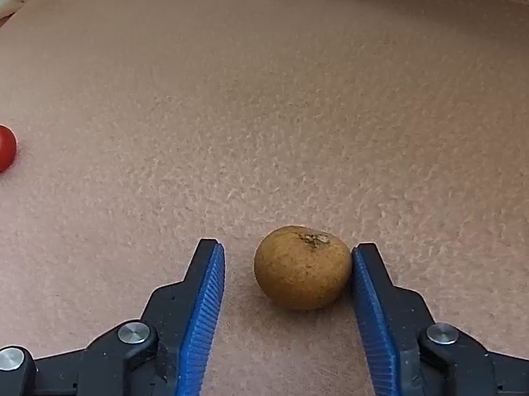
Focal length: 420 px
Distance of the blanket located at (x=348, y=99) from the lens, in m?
0.165 m

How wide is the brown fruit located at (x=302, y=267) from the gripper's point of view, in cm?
2.7 cm

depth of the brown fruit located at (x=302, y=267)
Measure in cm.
10.9 cm

